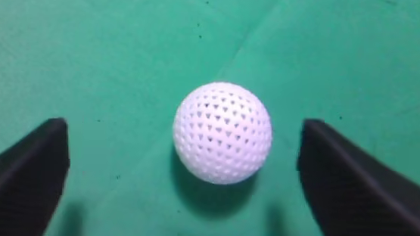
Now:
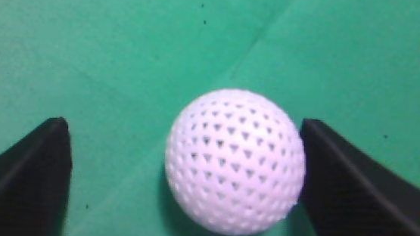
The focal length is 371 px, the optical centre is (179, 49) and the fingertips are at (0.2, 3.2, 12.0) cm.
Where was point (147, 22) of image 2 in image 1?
[159, 38]
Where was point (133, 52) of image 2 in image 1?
[149, 60]
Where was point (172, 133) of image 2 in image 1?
[177, 113]
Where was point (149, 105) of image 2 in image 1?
[161, 98]
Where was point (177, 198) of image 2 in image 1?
[181, 158]
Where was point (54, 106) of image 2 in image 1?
[93, 102]
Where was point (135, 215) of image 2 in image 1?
[154, 182]
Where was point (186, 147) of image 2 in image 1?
[186, 120]
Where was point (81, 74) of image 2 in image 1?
[112, 78]
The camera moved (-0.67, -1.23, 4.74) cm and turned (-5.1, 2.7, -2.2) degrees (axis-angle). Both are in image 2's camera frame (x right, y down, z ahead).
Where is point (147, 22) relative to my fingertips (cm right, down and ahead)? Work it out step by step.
Match in image 1: (159, 38)
Lens distortion: small
With the camera's turn undone = (159, 38) rotated by (5.1, -2.7, 2.2) degrees = (142, 4)
Parallax in y = 4 − 22 = -18 px
Pixels from centre = 4 − 49 = -45 px
Depth = (focal length × move down − pixels from centre × move ahead) / parallax = (371 × (-1.23) − (-45) × 4.74) / (-18) = (-456.33 − (-213.3)) / (-18) = -243.03 / (-18) = 13.5 cm
Right of the camera = (x − centre x) × depth / focal length = (147 − 179) × 13.5 / 371 = -1.2 cm
Down from the camera = (y − centre y) × depth / focal length = (22 − 49) × 13.5 / 371 = -1.0 cm
From the fingertips = (right, down, depth) − fingertips = (-1.2, -1.0, 13.5) − (0.2, 3.2, 12.0) = (-1.4, -4.2, 1.5) cm
Between the fingers? no
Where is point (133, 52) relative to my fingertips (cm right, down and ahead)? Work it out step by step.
Match in image 1: (149, 60)
Lens distortion: small
With the camera's turn undone = (149, 60) rotated by (5.1, -2.7, 2.2) degrees = (131, 25)
Parallax in y = 25 − 52 = -27 px
Pixels from centre = 25 − 49 = -24 px
Depth = (focal length × move down − pixels from centre × move ahead) / parallax = (371 × (-1.23) − (-24) × 4.74) / (-27) = (-456.33 − (-113.76)) / (-27) = -342.57 / (-27) = 12.7 cm
Right of the camera = (x − centre x) × depth / focal length = (133 − 179) × 12.7 / 371 = -1.6 cm
Down from the camera = (y − centre y) × depth / focal length = (52 − 49) × 12.7 / 371 = 0.1 cm
From the fingertips = (right, down, depth) − fingertips = (-1.6, 0.1, 12.7) − (0.2, 3.2, 12.0) = (-1.8, -3.1, 0.7) cm
Between the fingers? no
